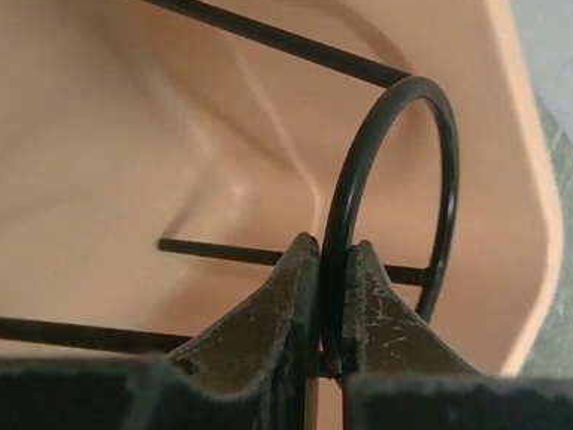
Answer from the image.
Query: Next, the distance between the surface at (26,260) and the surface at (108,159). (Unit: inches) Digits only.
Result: 1.8
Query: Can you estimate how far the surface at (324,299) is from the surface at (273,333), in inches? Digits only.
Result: 1.1
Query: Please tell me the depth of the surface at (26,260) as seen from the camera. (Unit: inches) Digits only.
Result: 9.4
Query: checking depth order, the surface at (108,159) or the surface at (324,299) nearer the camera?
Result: surface at (324,299)
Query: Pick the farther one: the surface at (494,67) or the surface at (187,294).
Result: surface at (187,294)
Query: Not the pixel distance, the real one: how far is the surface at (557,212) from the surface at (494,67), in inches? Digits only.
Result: 2.6
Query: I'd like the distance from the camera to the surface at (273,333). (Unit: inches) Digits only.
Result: 3.6
